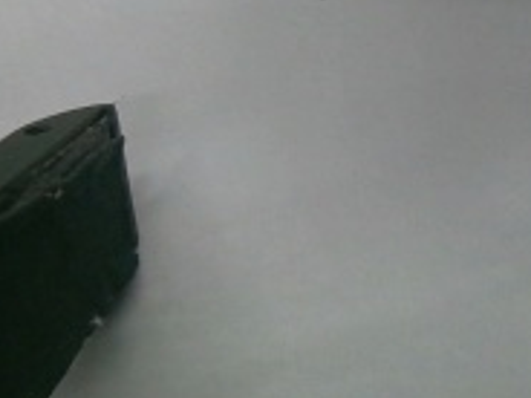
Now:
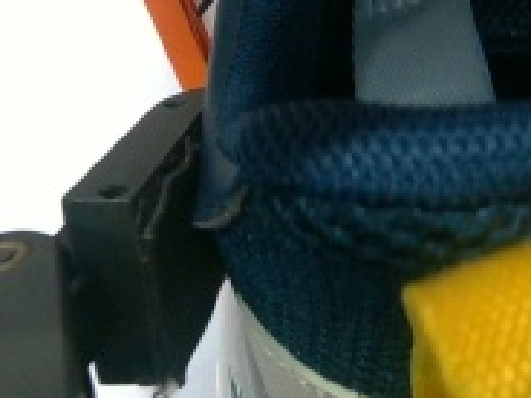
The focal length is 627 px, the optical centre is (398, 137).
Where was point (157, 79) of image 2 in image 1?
out of view
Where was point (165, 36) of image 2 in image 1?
out of view
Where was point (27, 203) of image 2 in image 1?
out of view
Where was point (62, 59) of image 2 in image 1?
out of view
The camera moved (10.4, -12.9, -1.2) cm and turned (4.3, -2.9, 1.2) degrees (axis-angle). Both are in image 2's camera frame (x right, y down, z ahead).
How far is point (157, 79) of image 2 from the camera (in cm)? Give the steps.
In image 1: out of view, so can't triangulate
Depth by eye ≈ 19.3 cm
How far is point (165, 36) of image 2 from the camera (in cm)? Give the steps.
In image 1: out of view, so can't triangulate
Depth by eye ≈ 12.8 cm
